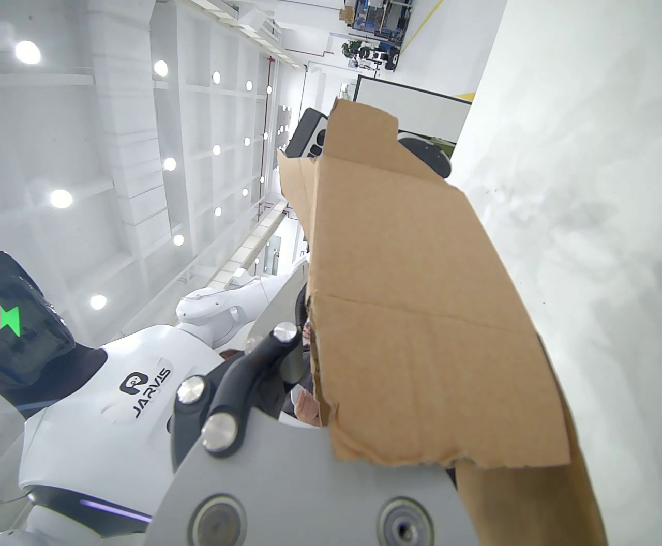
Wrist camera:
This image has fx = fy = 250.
Need depth of the carton panel at pixel (415, 319) from the camera. (Unit: m) Use a full sentence. By my estimate, the carton panel at pixel (415, 319) is 0.07 metres from the camera.
If I'm looking through this camera, how far away is the point at (130, 503)? (Unit: m) Use a full sentence. Looking through the camera, the point at (130, 503) is about 0.27 metres away.
For this image, is the point at (570, 164) less than 0.39 metres away from the camera? (yes/no) Yes
From the camera's point of view, is the point at (93, 75) or the point at (188, 421) farther away? Use a full sentence. Measured from the camera, the farther of the point at (188, 421) and the point at (93, 75) is the point at (93, 75).
